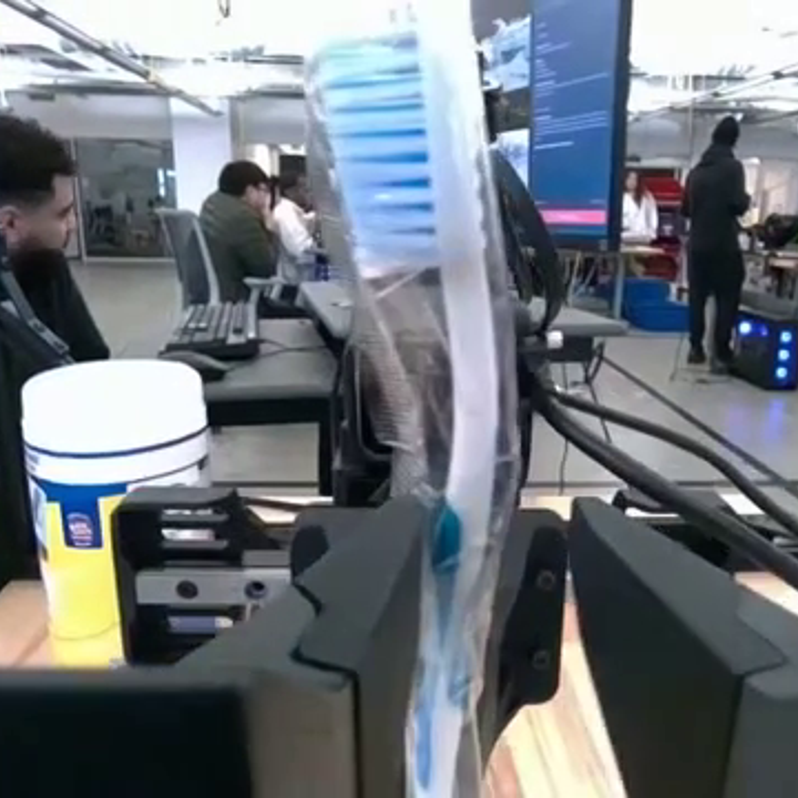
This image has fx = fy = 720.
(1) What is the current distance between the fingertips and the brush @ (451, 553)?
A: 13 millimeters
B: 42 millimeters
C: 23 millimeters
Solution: A
